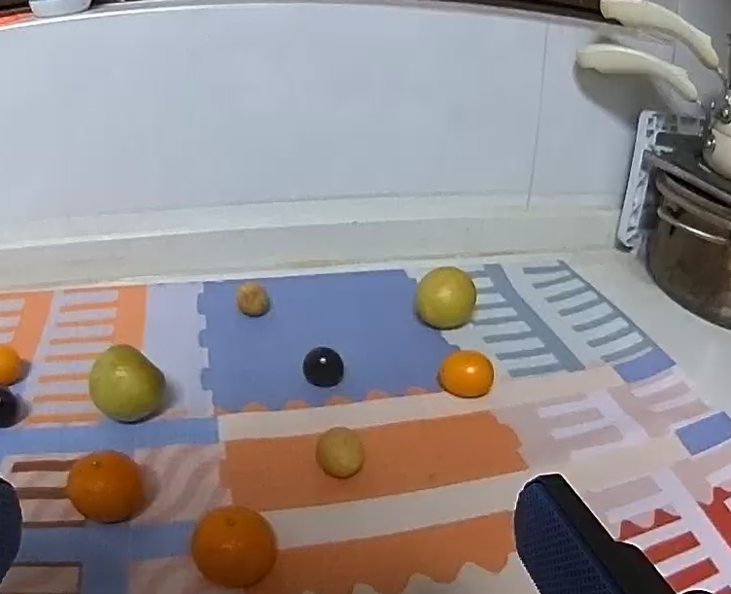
The surface at (546,516) or the surface at (309,261): which one is farther away from the camera? -> the surface at (309,261)
Estimate depth: the surface at (167,254). -> 53.1 cm
How long would a straight line from the surface at (517,122) to the surface at (368,471) be? -> 39.8 cm
What is the depth value of the surface at (416,55)? -> 52.1 cm
Estimate the distance that separates the surface at (416,55) and the surface at (167,254). -> 29.6 cm
